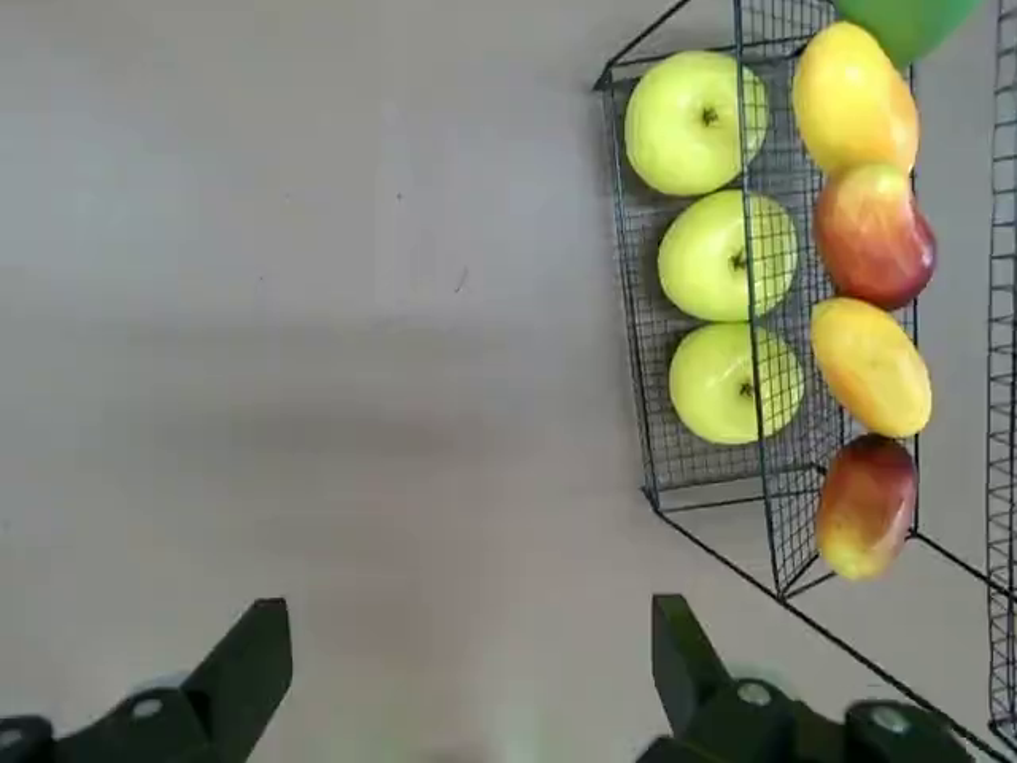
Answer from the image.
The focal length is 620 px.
1. width check, the green apple at pixel (715, 393) vs 30 centimetres: is it wider
(Y/N)
N
